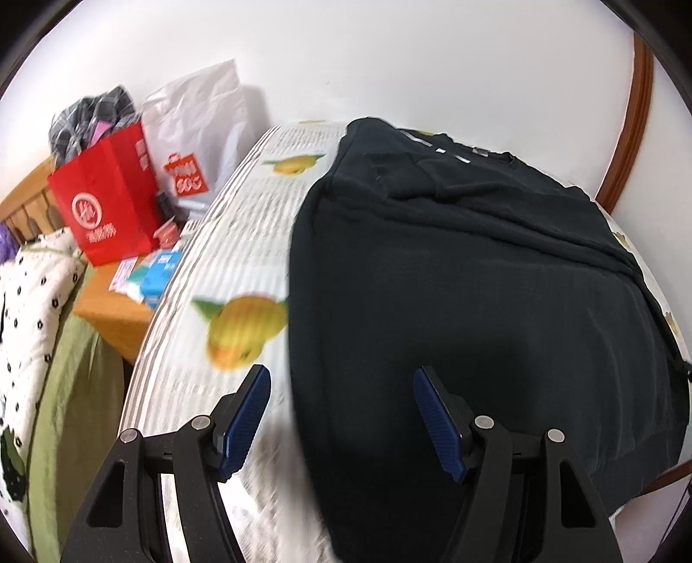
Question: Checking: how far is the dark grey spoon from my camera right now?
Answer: I can't tell, because I don't see any dark grey spoon.

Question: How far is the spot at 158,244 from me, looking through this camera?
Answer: It's 18.1 inches away.

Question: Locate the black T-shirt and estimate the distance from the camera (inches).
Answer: 476,295, 6.9 inches

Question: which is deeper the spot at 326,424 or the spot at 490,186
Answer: Looks like the spot at 490,186.

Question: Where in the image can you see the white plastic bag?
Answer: 199,134

